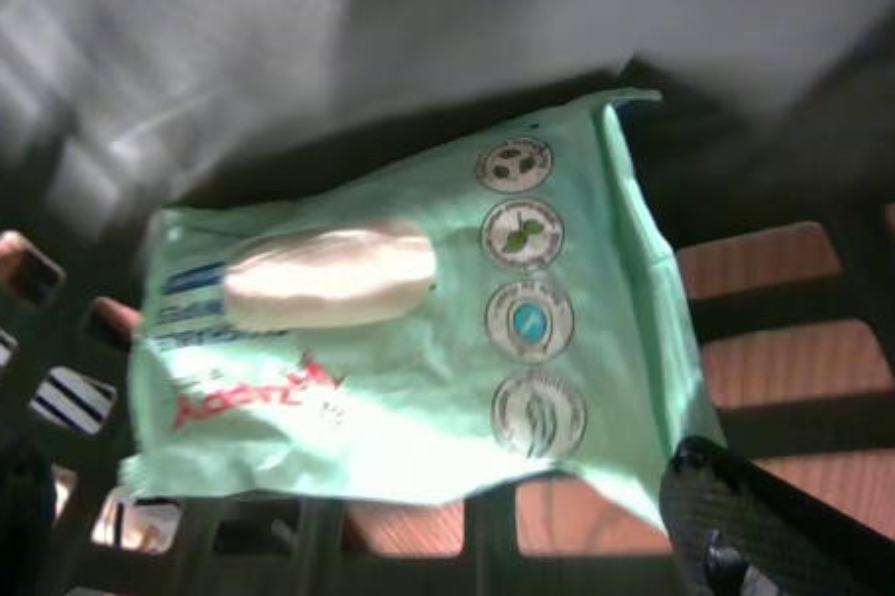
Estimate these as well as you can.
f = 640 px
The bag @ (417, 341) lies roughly 2.6 centimeters from the fingertips.
